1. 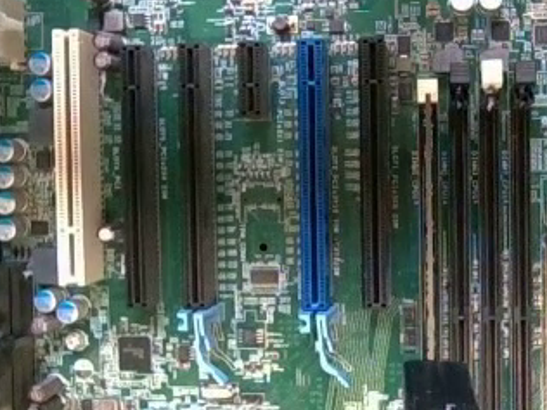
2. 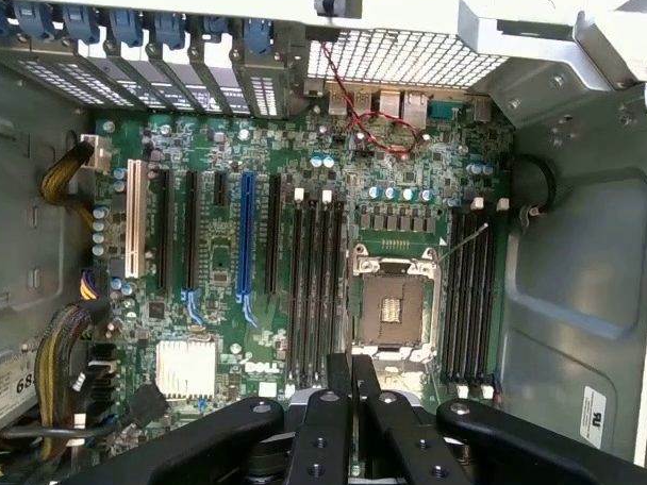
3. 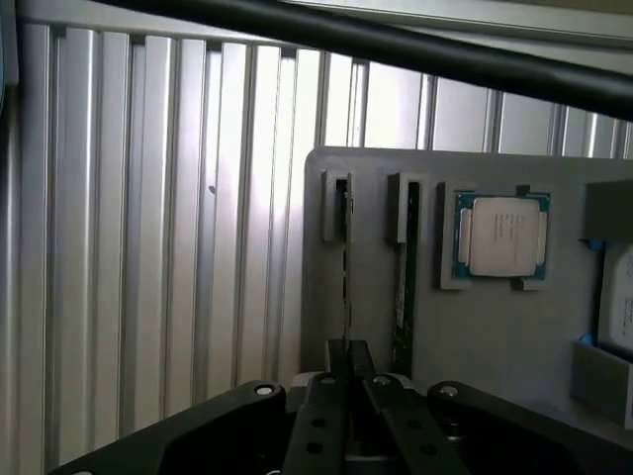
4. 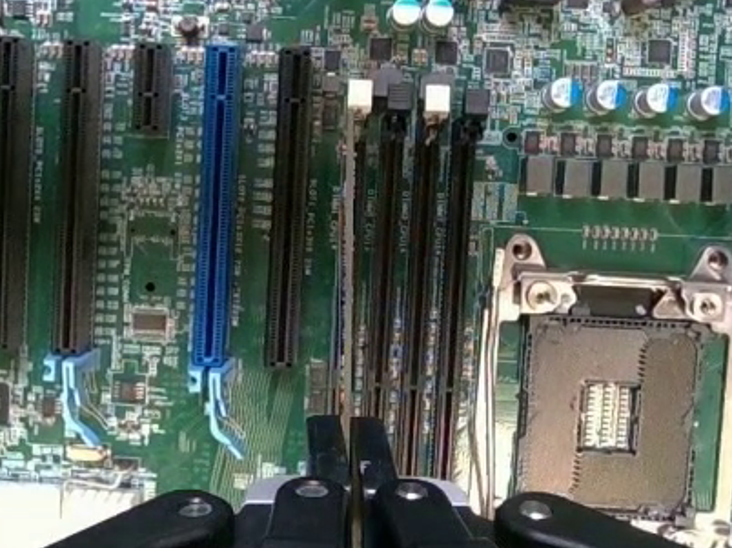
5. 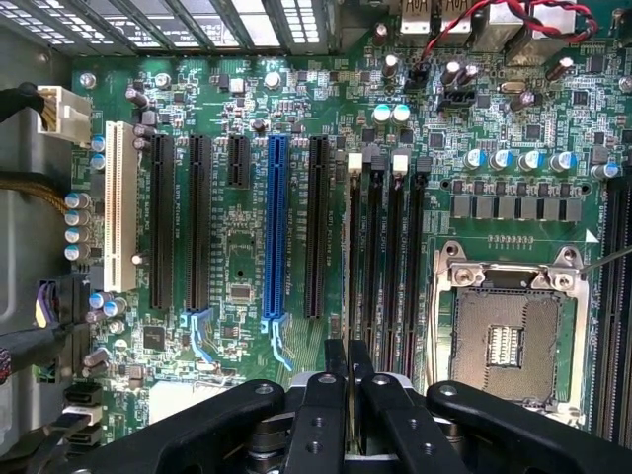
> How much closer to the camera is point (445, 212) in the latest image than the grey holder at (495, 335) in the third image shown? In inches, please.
1.2 inches
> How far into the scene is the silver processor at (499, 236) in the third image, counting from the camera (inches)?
8.1 inches
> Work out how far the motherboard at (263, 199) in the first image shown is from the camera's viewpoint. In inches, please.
9.5 inches
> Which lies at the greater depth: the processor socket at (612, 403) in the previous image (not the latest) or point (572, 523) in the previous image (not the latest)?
the processor socket at (612, 403) in the previous image (not the latest)
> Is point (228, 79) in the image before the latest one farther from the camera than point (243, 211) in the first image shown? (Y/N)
N
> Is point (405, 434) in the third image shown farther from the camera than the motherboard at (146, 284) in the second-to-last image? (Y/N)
N
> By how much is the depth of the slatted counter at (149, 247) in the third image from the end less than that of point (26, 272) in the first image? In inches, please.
1.6 inches
